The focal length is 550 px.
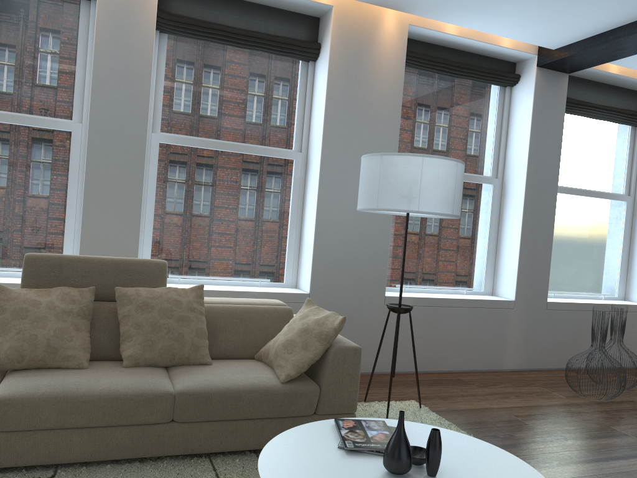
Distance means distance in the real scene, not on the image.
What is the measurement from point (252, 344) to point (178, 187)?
1642 mm

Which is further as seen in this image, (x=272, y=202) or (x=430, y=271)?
(x=430, y=271)

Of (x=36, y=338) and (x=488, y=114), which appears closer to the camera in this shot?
(x=36, y=338)

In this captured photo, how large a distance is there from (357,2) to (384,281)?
2.32 metres

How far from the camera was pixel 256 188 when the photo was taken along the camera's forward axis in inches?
182

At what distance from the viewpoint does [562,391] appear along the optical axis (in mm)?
4676

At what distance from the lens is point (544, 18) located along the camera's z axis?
14.2 ft

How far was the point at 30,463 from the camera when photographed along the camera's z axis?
248cm

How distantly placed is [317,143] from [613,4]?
7.82 ft

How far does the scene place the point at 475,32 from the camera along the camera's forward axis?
4.93m

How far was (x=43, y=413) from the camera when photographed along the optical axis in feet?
8.13

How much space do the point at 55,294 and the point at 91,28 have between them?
219 cm

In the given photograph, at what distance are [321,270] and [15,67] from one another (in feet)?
8.95

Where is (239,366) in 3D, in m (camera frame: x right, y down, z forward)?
(-0.45, 0.73, 3.16)

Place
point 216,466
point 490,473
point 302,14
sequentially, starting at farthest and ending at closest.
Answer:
1. point 302,14
2. point 216,466
3. point 490,473

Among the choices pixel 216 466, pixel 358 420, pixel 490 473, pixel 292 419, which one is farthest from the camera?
pixel 292 419

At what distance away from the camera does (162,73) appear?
4.34 meters

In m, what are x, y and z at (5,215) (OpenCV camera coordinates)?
(-2.25, -0.17, 3.98)

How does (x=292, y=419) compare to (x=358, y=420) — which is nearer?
(x=358, y=420)

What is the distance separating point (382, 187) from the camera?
3.49 meters

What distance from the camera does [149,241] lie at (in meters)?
4.34

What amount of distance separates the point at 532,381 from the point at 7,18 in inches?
201

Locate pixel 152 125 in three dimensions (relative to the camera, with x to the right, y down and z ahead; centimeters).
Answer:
(-130, -89, 433)
